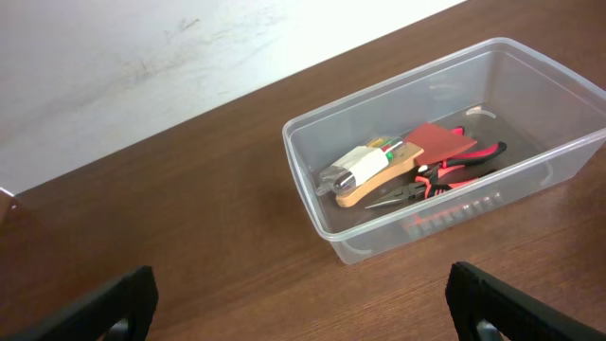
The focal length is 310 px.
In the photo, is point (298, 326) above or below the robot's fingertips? Point (298, 326) appears below the robot's fingertips in the photo.
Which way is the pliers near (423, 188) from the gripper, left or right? Right.
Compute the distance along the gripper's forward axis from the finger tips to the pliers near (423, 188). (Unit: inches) 10.6 in or so.
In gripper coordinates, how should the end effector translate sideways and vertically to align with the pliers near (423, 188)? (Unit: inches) Move 6.0 in to the right and 4.7 in down.
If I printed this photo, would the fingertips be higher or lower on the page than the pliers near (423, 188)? The fingertips are lower in the photo.
